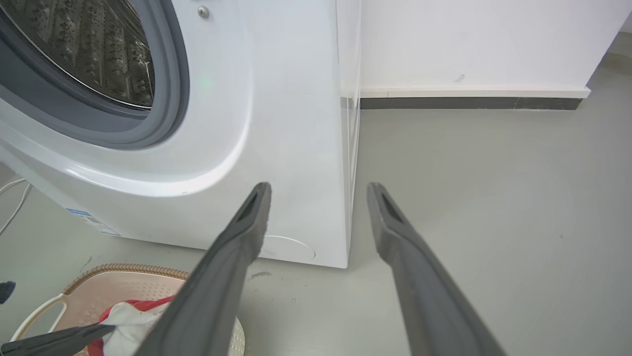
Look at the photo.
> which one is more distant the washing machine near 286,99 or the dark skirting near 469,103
the dark skirting
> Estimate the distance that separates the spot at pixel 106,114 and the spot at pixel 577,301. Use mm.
about 843 millimetres
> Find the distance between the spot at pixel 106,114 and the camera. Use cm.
about 35.9 centimetres
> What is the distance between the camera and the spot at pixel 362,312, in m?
about 0.441 metres
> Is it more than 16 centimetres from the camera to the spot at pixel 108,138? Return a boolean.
true
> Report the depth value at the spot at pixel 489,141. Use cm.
about 68.1 centimetres
